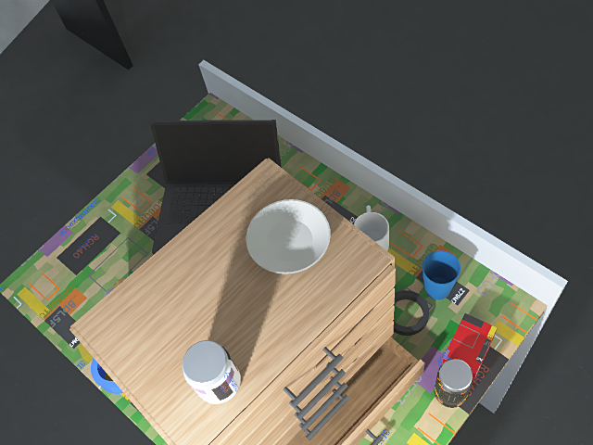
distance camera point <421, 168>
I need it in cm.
283 cm

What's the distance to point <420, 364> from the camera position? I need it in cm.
139 cm

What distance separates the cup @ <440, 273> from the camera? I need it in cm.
155 cm

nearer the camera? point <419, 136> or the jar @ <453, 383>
the jar @ <453, 383>

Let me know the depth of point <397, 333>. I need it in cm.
151 cm

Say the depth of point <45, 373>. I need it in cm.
255 cm

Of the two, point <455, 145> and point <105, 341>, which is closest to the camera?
point <105, 341>

